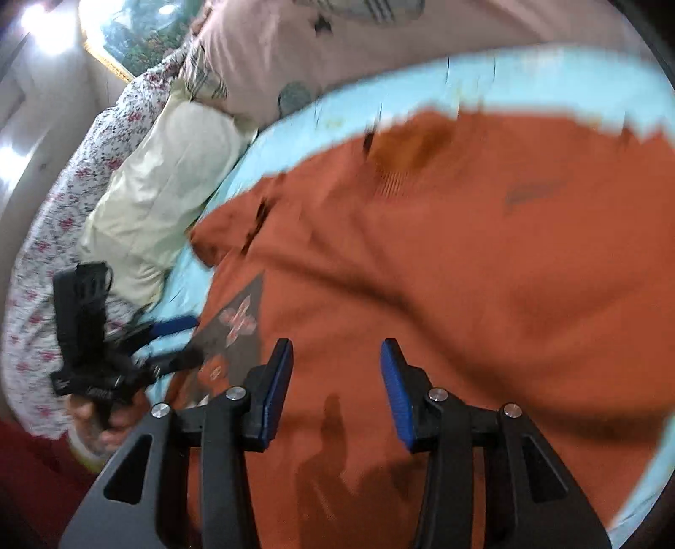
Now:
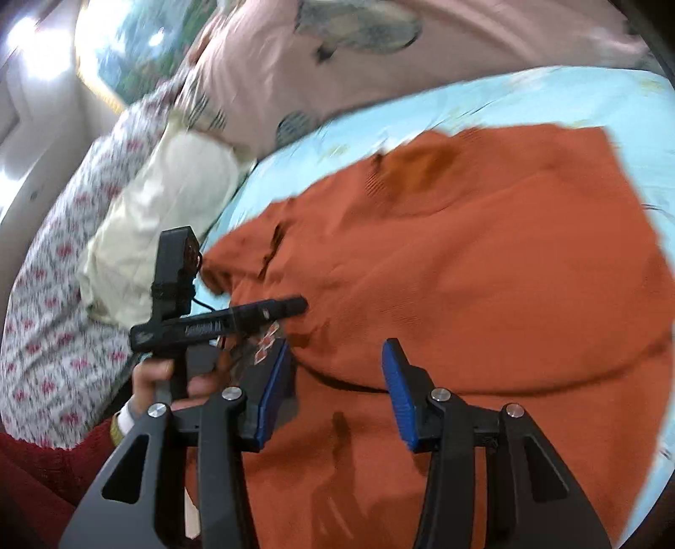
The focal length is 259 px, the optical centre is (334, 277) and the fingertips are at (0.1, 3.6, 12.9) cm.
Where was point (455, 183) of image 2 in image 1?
[447, 167]
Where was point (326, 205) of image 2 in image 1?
[314, 182]
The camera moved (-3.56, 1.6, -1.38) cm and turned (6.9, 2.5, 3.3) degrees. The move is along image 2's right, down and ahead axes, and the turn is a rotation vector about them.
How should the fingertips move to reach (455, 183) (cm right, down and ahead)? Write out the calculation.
Same point in image 1: (447, 167)
Lens distortion: too large to triangulate
Depth ≈ 23.6 cm
Right of the camera ≈ 12.6 cm
Down from the camera ≈ -9.8 cm
Offset = (right, down, depth) − fingertips = (12.6, -9.8, 23.6) − (0.1, 3.6, 12.9) = (12.5, -13.4, 10.7) cm
Between the fingers? no
